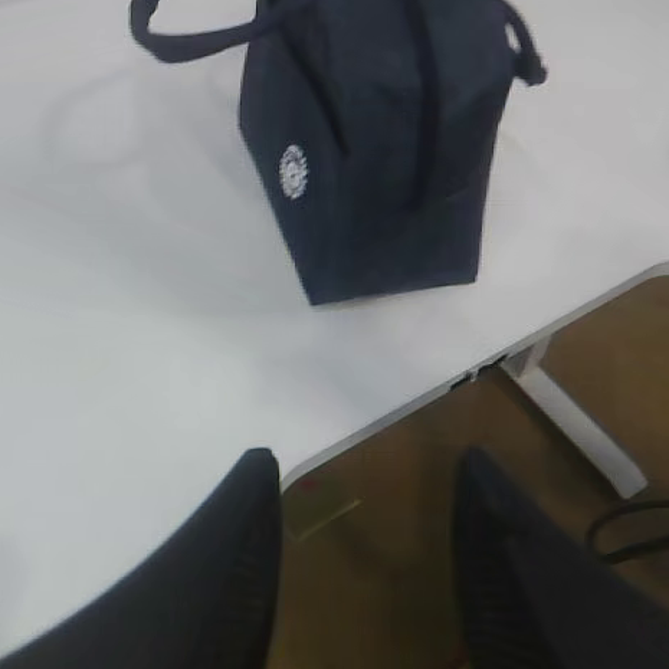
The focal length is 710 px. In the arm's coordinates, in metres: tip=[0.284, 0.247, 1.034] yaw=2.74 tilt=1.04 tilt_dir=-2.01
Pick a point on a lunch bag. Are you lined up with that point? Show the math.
Lunch bag: at (377, 147)
Spot straight below the gripper: below the image
Error right in the image ≈ 0.016 m
Error up in the image ≈ 0.242 m
Image right, in the arm's axes = (cos(yaw), sin(yaw)) = (cos(2.74), sin(2.74)) = (-0.920, 0.391)
Image up, in the arm's axes = (-sin(yaw), cos(yaw)) = (-0.391, -0.920)
Move = error right · image right + error up · image up = 0.016 · (-0.920, 0.391) + 0.242 · (-0.391, -0.920) = (-0.109, -0.216) m
New position = tip + move = (0.284, 0.247) + (-0.109, -0.216) = (0.175, 0.031) m
Distance to move = √((-0.109)² + (-0.216)²) = 0.242 m
Lined up (within 0.02 m)? 0.242 ≥ 0.02, so no
